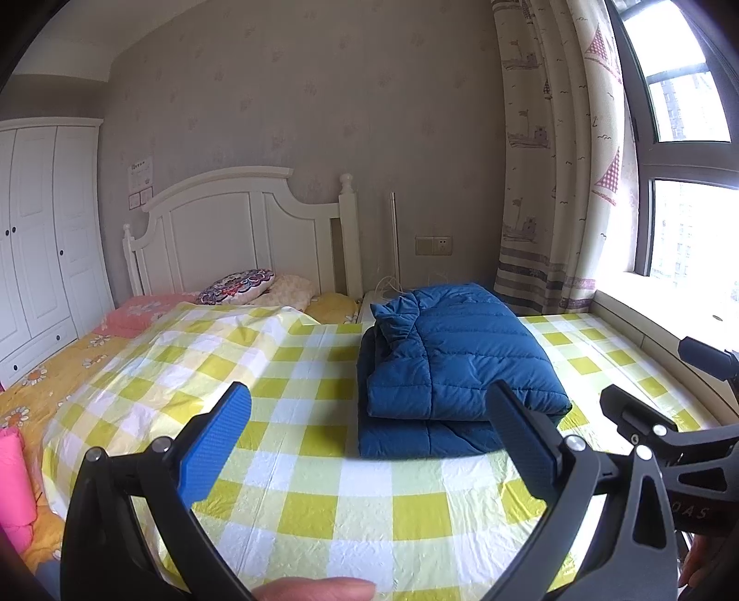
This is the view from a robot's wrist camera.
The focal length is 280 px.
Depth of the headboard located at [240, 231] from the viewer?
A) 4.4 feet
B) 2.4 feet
A)
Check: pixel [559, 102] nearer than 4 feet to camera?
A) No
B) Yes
B)
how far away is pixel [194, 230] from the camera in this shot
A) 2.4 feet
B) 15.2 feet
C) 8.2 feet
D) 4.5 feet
D)
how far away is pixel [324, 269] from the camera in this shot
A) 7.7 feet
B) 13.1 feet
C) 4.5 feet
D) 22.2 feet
C)
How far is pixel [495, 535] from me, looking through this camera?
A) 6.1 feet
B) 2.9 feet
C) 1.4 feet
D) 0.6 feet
D)
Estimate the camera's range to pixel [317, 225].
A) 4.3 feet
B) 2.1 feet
A)
